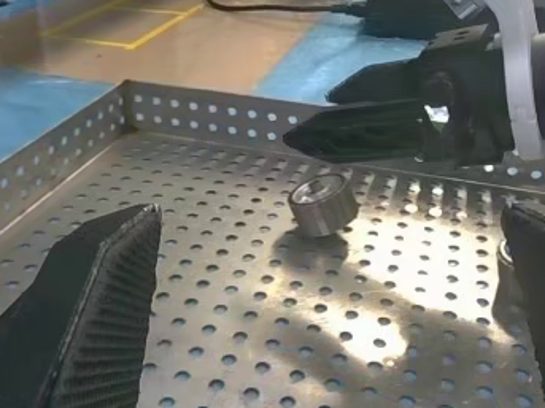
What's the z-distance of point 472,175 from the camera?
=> About 40.1 cm
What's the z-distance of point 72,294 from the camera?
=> About 7.4 cm
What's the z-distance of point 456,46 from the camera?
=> About 28.8 cm
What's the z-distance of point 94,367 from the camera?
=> About 7.3 cm
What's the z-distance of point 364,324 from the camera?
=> About 28.4 cm
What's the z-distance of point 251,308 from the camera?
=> About 29.2 cm
